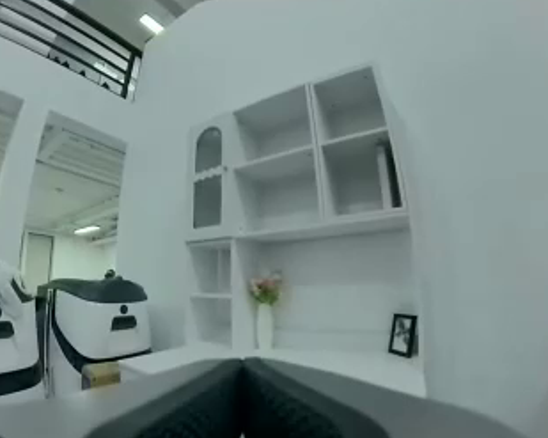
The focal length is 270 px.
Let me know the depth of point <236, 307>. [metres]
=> 1.090 metres
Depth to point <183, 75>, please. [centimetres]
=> 200.7 centimetres
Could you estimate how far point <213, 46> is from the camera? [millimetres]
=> 1891 millimetres
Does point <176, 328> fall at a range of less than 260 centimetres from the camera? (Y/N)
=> Y
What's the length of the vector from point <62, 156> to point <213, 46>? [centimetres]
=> 219.9 centimetres
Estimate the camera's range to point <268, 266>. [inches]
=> 51.4 inches
